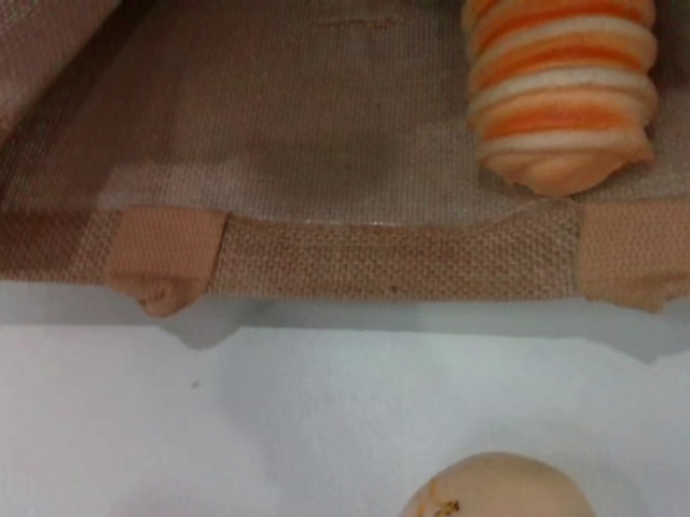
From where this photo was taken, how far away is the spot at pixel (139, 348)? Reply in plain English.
Around 25.3 cm.

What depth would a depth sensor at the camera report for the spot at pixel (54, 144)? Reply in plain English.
Roughly 26.5 cm.

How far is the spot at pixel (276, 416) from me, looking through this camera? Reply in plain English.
I'd estimate 23.4 cm.

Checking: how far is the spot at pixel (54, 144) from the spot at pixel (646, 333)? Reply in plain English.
My estimate is 23.4 cm.

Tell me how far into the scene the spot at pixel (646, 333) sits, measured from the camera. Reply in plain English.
The depth is 22.2 cm.

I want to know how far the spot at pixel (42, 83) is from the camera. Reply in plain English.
I'd estimate 22.8 cm.

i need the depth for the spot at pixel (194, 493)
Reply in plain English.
About 22.8 cm.

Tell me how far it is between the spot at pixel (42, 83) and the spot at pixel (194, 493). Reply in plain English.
It's about 15.2 cm.

